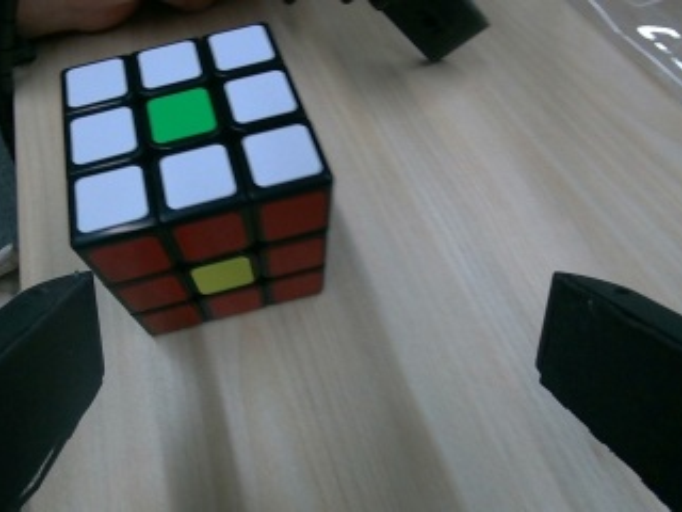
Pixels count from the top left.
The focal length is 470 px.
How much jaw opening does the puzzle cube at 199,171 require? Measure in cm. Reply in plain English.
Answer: The real-world width of the puzzle cube at 199,171 is close to 5.5 cm.
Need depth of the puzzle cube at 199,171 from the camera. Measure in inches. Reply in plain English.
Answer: The camera sees the puzzle cube at 199,171 at a depth of 3.9 in.
